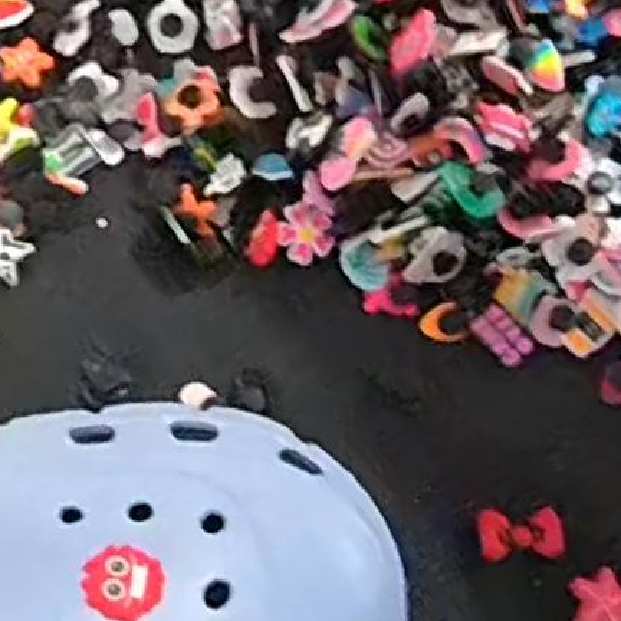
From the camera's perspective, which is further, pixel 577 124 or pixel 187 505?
pixel 577 124

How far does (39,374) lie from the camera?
39.4 centimetres

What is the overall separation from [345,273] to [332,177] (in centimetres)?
4.2

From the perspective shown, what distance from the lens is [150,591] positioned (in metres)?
0.282

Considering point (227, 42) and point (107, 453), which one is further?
point (227, 42)

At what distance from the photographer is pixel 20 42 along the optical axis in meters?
0.439

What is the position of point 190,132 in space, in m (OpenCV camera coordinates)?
(-0.054, -0.080, 0.416)

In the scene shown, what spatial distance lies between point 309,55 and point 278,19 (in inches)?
0.94

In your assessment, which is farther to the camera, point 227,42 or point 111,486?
point 227,42

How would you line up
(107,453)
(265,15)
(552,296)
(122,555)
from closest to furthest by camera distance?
(122,555) → (107,453) → (552,296) → (265,15)

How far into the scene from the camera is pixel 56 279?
0.409m

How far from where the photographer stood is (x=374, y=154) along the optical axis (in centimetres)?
39.7

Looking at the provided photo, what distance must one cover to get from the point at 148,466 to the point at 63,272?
12.6 centimetres

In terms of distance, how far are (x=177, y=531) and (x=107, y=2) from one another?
0.892ft

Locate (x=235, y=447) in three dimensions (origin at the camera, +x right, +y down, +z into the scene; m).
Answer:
(-0.026, 0.048, 0.325)

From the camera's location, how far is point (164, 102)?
16.50 inches

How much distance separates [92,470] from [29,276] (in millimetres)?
124

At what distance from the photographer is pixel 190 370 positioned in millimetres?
396

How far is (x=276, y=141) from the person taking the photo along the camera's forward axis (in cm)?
41.3

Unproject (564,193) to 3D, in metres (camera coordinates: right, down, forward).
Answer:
(0.111, -0.051, 0.406)

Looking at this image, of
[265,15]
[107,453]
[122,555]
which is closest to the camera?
[122,555]

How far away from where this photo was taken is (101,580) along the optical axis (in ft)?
0.920

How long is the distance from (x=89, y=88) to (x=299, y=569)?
24.4 centimetres
